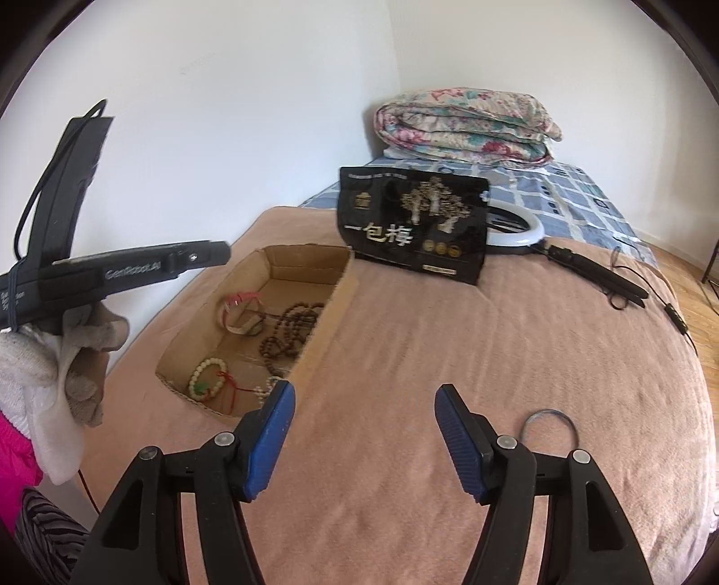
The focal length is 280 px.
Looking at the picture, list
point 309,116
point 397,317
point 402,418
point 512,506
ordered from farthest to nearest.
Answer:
point 309,116
point 397,317
point 402,418
point 512,506

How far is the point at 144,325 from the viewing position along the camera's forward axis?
0.420 meters

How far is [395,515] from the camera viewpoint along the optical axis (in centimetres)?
18.2

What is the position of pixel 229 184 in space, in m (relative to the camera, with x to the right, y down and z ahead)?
(-0.298, -0.291, 0.527)

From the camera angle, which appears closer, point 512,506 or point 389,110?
point 512,506

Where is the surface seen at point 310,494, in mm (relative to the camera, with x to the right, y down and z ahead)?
(-45, 160, 203)

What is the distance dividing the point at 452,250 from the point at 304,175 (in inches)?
23.10

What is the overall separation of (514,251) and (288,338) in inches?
15.17

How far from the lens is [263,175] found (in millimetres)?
608

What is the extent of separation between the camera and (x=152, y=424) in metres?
0.264

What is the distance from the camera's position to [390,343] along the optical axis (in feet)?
1.049

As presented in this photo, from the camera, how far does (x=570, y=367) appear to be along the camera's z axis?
0.248m

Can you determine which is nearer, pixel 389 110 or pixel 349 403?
pixel 349 403

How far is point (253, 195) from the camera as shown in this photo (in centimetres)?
60.2

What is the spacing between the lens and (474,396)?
0.253 metres

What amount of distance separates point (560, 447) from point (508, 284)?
247 millimetres

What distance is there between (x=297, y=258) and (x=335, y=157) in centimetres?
64.7

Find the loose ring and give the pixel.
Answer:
(549,426)
